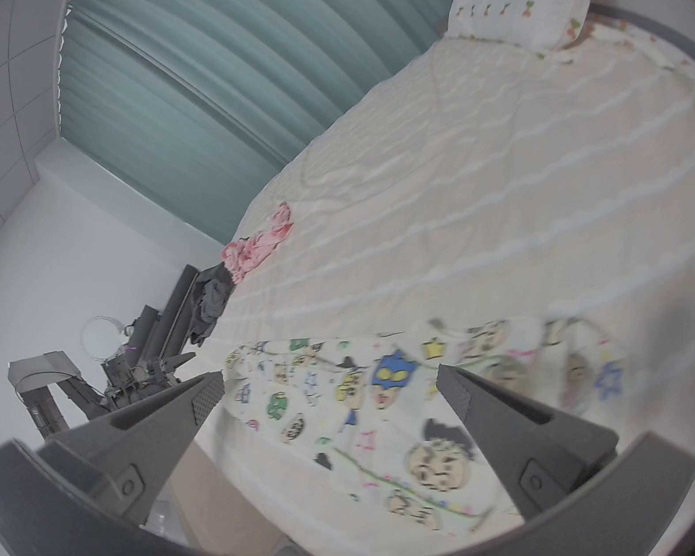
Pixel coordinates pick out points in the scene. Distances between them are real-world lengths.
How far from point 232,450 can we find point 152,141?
2345 millimetres

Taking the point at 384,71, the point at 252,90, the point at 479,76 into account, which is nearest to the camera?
the point at 479,76

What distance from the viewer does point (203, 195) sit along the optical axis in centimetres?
191.7

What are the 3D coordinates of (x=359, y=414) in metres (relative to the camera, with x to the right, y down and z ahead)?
(0.014, 0.140, 0.219)

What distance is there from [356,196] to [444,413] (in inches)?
16.93

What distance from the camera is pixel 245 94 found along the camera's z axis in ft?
3.681

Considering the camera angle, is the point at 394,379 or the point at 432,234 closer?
the point at 394,379

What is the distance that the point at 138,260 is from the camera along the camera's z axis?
1.882 meters

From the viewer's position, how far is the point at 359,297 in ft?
1.105

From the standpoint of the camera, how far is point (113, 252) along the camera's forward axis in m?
1.675

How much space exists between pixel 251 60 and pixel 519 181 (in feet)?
5.167

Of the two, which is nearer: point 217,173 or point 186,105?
point 186,105

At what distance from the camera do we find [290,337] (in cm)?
40.8

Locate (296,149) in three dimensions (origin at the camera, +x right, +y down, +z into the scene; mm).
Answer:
(-359, -934, 1478)

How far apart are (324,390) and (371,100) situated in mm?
1060

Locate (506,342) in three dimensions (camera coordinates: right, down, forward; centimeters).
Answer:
(13.9, 5.8, 17.6)

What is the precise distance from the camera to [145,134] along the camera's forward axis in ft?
4.211

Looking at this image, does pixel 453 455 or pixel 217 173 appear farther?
pixel 217 173

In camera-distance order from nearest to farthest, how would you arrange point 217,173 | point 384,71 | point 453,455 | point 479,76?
point 453,455 < point 479,76 < point 384,71 < point 217,173

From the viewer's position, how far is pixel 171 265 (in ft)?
7.057

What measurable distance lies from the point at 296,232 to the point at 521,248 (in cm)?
54.7

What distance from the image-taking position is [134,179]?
170.7 centimetres

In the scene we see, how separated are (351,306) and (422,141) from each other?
351mm
